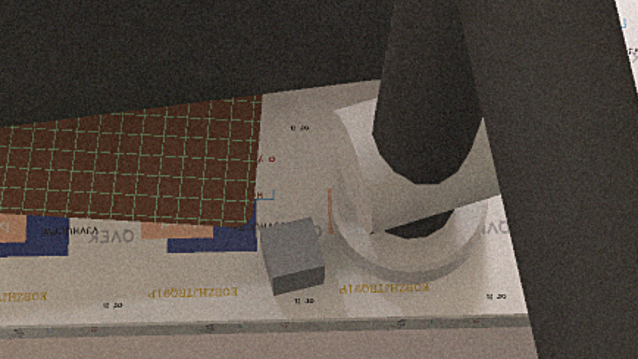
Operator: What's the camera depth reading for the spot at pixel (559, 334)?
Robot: 26.5 inches.
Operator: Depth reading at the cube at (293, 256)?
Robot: 45.3 inches.
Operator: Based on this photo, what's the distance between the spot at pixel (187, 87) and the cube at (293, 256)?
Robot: 6.9 inches.
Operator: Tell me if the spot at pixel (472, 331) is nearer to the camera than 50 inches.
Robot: No.
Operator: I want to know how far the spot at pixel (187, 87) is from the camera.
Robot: 48.1 inches.
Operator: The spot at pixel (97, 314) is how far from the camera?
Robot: 46.2 inches.
